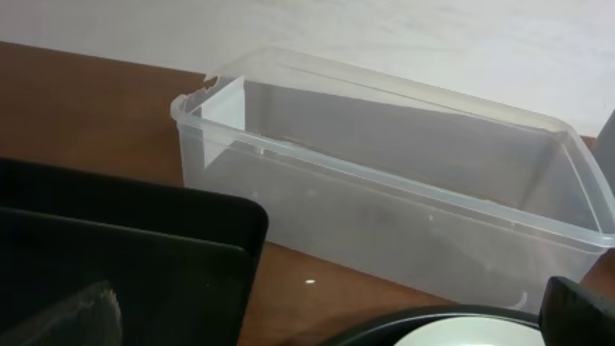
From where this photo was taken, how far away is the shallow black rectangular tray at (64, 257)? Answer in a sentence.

The shallow black rectangular tray at (64, 257) sits about 30.9 centimeters away.

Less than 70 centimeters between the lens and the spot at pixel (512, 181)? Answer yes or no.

yes

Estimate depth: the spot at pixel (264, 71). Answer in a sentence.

I'd estimate 46.6 centimeters.

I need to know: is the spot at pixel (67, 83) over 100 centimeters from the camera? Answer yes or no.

no

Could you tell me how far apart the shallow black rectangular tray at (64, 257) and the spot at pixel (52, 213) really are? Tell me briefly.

Roughly 4.8 centimeters in a straight line.

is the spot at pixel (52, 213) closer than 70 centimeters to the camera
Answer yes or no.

yes

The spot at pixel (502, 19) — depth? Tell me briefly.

About 54.3 centimeters.

